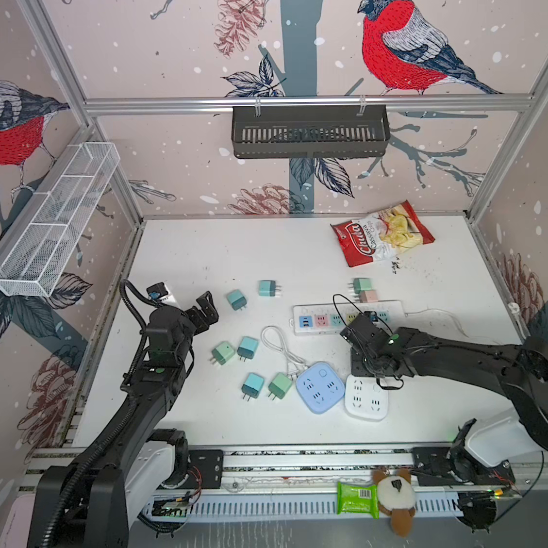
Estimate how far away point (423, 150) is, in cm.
108.8
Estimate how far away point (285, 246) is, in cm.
115.2
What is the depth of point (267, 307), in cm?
100.2
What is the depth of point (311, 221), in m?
1.266
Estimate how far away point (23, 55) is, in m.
0.781
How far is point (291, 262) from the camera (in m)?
1.100
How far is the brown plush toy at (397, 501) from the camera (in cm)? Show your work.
Physical size ≈ 7.8 cm
Edge pixels: (378, 505), (416, 497)
Size in pixels = √((416 - 378)² + (505 - 497)²) = 39 px
Focal length ≈ 350 px
Distance = focal length × physical size / size in pixels = 350 × 7.8 / 39 = 70.0 cm
